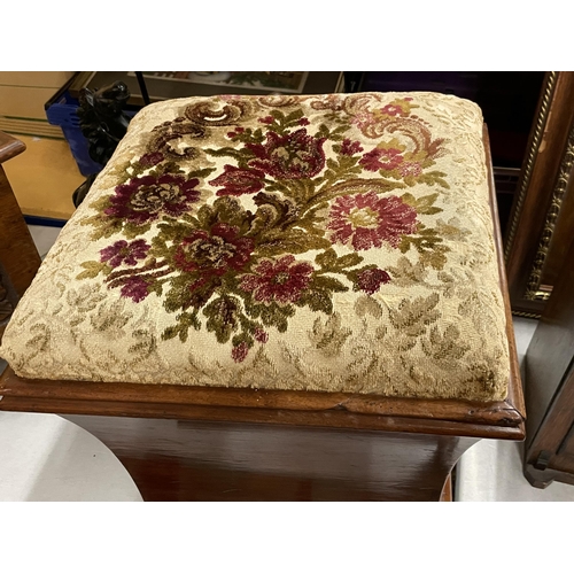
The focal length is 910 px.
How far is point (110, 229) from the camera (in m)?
1.079
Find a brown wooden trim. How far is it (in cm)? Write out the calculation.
Position in the image: (510, 328)
Endpoints: (485, 124), (521, 418)
Apparent span = √((521 - 485)² + (418 - 124)²) = 296 px
Physical span ≈ 32.0 cm
Distance = focal length × physical span / apparent span = 910 × 32.0 / 296 = 98.4 cm
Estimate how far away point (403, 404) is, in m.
0.976
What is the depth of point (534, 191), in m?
1.390
